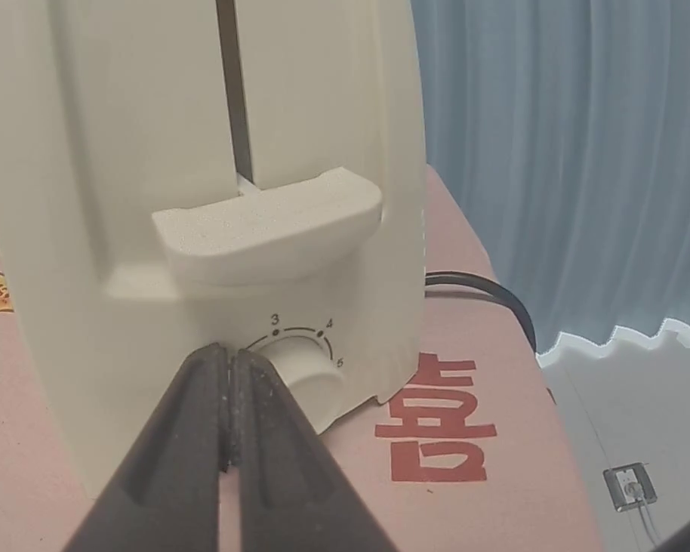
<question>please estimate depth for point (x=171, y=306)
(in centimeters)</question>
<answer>8.6 cm</answer>
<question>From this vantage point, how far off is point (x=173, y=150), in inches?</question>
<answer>2.9 in</answer>
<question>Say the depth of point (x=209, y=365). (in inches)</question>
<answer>3.3 in</answer>
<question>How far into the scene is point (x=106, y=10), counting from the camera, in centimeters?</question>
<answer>5.2 cm</answer>
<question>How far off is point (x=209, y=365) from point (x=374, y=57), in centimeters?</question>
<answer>8.6 cm</answer>
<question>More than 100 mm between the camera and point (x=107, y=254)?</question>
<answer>No</answer>
